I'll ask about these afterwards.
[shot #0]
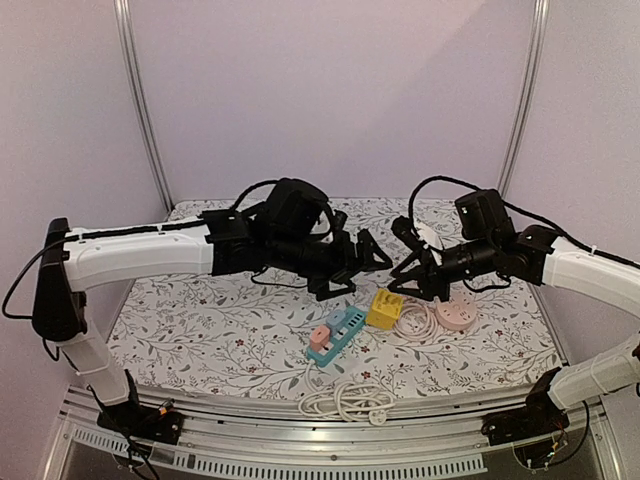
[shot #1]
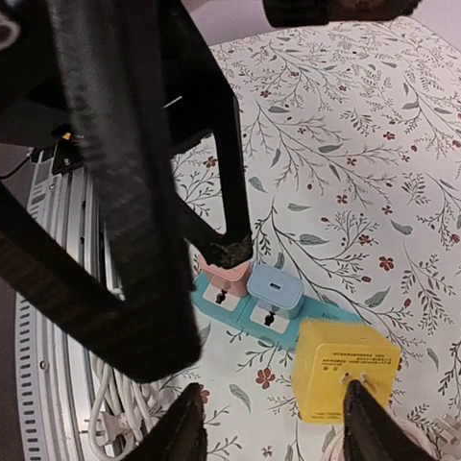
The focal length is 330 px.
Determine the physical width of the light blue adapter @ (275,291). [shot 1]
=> It measures about 1.2 inches.
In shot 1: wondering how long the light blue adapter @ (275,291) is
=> I make the light blue adapter @ (275,291) about 1.8 inches.
